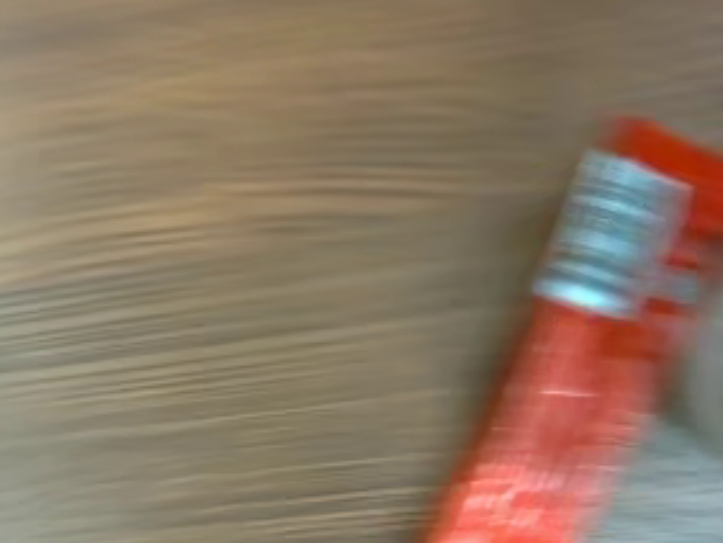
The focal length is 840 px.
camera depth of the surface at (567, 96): 20 cm
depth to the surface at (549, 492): 21 cm
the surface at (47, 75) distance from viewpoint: 18 cm
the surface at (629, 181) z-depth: 20 cm
